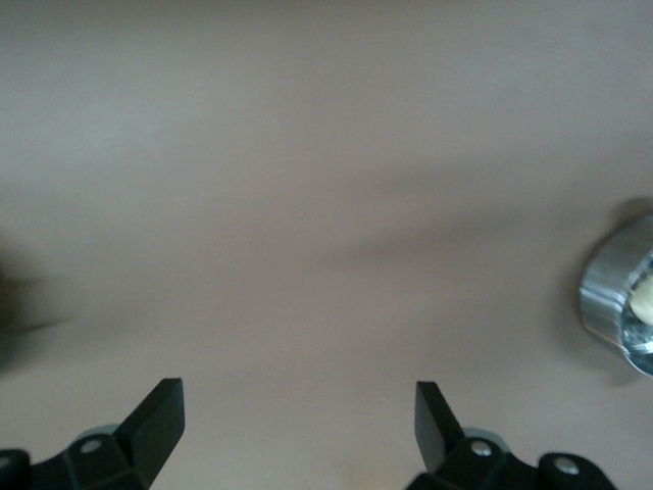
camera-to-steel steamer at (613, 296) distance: 549 mm.
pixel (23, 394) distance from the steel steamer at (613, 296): 848 mm.
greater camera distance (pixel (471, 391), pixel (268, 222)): Pixel (471, 391).
